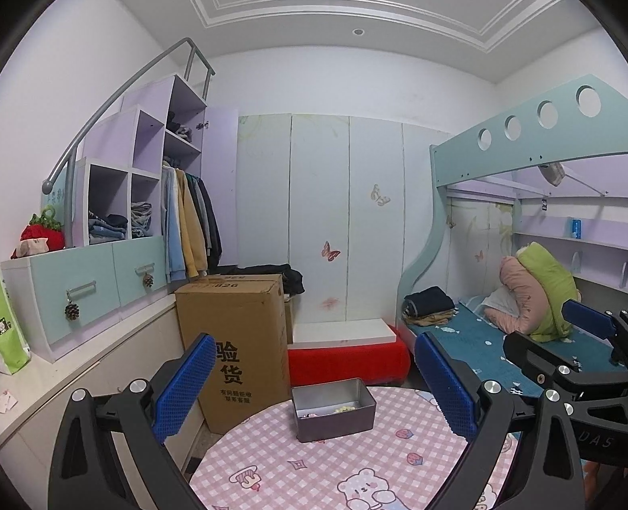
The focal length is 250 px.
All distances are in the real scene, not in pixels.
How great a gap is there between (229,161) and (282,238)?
2.127 feet

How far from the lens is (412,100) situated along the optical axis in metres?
1.585

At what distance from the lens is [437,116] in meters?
1.605

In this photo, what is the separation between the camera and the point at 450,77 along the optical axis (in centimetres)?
156.1

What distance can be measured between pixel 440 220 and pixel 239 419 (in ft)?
6.015

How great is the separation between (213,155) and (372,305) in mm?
1547

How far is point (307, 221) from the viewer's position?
166.4 centimetres

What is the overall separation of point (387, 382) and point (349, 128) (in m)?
1.802

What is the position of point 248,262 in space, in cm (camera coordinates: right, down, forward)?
(-45.6, 4.7, 167.6)

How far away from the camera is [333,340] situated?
1.453m

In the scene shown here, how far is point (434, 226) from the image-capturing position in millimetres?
1667

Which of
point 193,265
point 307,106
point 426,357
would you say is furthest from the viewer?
point 307,106

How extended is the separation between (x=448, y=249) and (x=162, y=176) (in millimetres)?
1944

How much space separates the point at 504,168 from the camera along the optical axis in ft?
2.845

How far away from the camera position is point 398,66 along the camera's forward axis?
154.5 centimetres

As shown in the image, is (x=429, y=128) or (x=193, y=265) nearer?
(x=193, y=265)

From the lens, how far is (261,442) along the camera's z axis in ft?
1.149

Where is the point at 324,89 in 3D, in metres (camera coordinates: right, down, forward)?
(0.071, -1.245, 1.558)

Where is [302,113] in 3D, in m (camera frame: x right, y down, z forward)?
(-0.085, -1.016, 1.575)

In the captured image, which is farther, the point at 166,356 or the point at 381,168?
the point at 381,168

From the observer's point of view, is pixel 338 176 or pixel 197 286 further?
pixel 338 176

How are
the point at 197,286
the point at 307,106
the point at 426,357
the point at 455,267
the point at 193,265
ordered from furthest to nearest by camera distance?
the point at 455,267 → the point at 307,106 → the point at 193,265 → the point at 197,286 → the point at 426,357

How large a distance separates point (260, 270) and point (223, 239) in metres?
0.361
